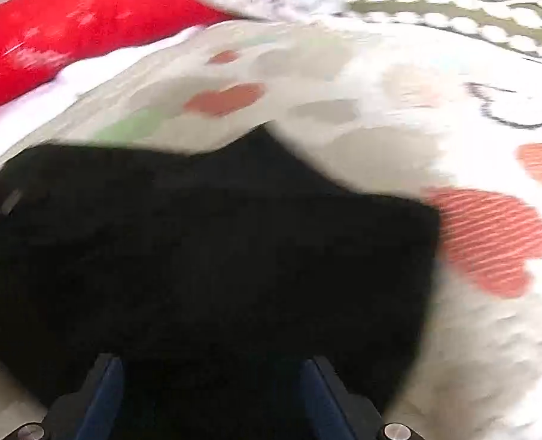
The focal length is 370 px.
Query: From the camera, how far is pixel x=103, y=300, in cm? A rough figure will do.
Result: The camera is 18 centimeters from pixel x=103, y=300.
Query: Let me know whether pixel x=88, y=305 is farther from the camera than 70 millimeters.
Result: Yes.
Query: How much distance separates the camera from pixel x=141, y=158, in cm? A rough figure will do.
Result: Approximately 28 centimeters.
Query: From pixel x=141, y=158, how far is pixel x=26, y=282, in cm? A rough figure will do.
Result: Around 13 centimeters, point to point.
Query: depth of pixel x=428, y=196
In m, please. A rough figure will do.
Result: I'd estimate 0.23 meters.
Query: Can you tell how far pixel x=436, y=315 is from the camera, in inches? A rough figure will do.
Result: That's 7 inches.
